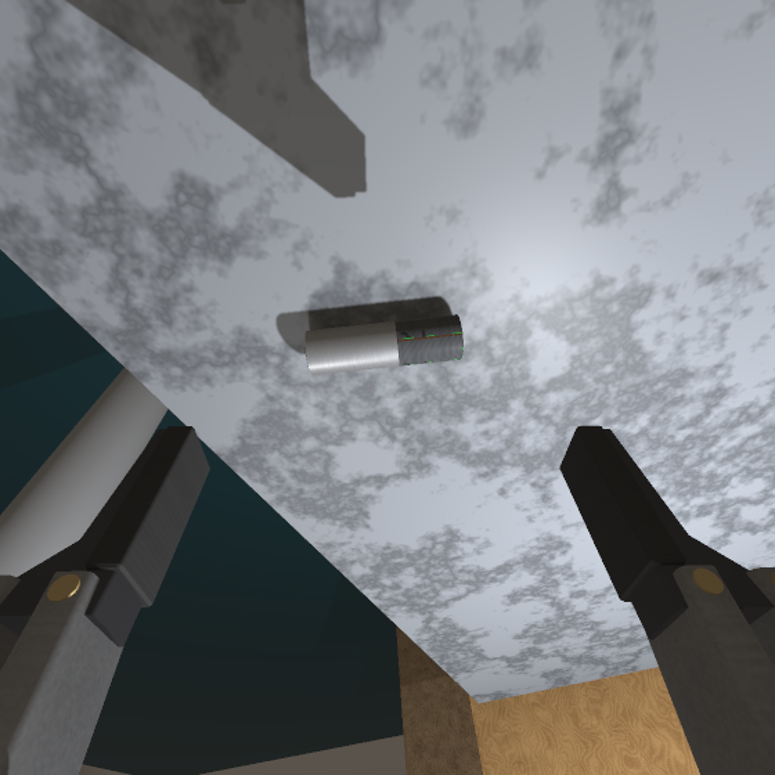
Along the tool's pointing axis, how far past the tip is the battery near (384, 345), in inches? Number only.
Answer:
2.9
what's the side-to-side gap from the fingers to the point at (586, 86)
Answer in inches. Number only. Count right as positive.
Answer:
2.8
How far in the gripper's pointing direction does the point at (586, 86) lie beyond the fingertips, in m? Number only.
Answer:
0.099
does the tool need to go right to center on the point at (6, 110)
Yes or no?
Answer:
No.
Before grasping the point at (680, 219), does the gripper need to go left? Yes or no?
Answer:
No.
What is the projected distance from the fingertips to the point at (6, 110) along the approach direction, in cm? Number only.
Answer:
9.1
